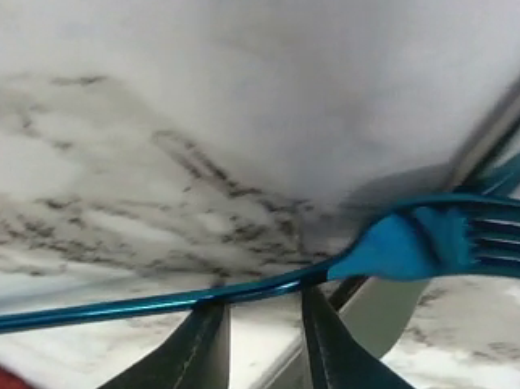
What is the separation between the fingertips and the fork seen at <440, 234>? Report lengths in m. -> 0.048 meters
